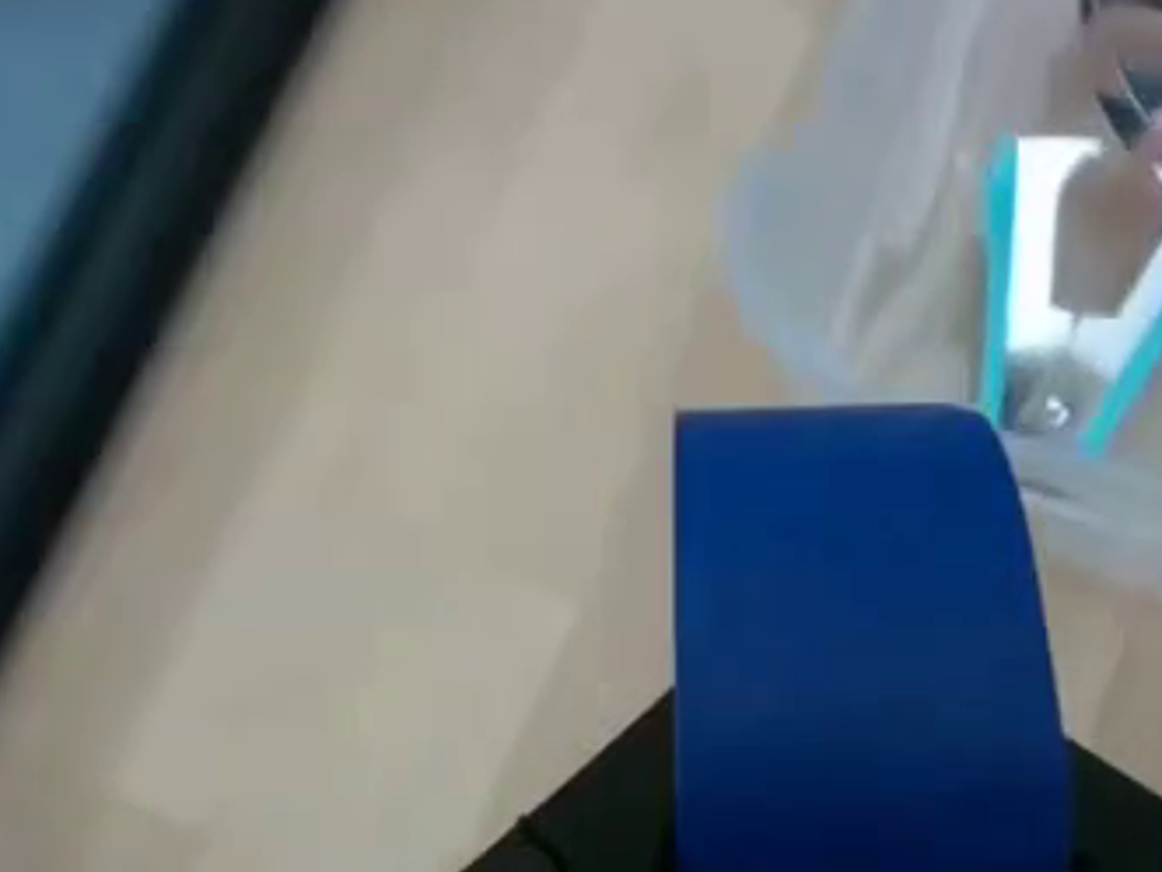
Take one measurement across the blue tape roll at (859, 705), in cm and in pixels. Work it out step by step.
Real size ≈ 2.6 cm
Edge pixels: (673, 782), (1069, 782)
Size in the image = 1069 - 673 = 396 px
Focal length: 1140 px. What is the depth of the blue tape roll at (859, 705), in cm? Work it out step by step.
Distance from the camera = focal length × real size / size in the image = 1140 × 2.6 / 396 = 7.5 cm
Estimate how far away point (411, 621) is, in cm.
21.1
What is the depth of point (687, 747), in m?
0.074
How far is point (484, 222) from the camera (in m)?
0.226
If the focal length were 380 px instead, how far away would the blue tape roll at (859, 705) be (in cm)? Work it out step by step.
Distance from the camera = focal length × real size / size in the image = 380 × 2.6 / 396 = 2.5 cm
